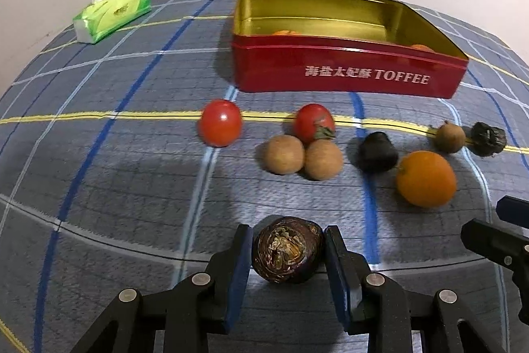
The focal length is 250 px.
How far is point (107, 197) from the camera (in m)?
0.136
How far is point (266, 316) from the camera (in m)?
0.105
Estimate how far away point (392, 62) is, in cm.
18.5
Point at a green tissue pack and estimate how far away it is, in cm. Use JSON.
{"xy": [108, 12], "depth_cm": 27.0}
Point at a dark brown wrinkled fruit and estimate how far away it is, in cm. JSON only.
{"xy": [288, 248], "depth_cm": 10.4}
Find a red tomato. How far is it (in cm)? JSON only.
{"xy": [221, 120], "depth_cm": 14.8}
